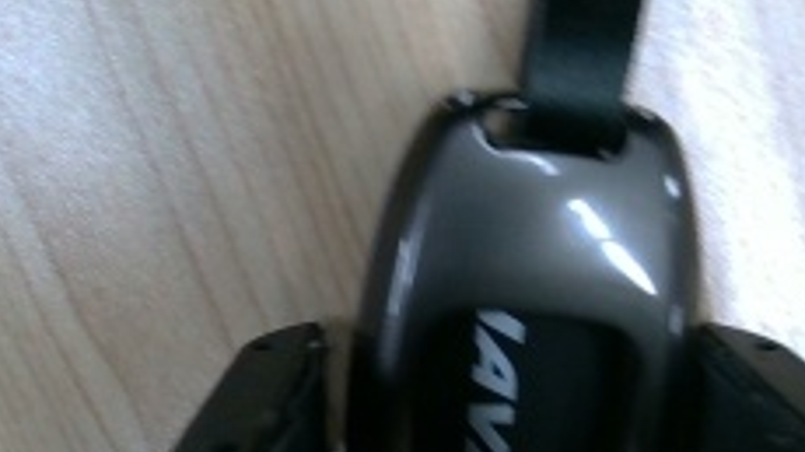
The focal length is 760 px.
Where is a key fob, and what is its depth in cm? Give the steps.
Location: (526, 310)
Edge pixels: (350, 403), (669, 442)
Apparent size = √((669 − 350)² + (442 − 403)²) = 321 px
Real size ≈ 3.6 cm
Distance = focal length × real size / apparent size = 760 × 3.6 / 321 = 8.5 cm
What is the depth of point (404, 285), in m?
0.081
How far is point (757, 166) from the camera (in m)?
0.099
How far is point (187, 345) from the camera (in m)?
0.109
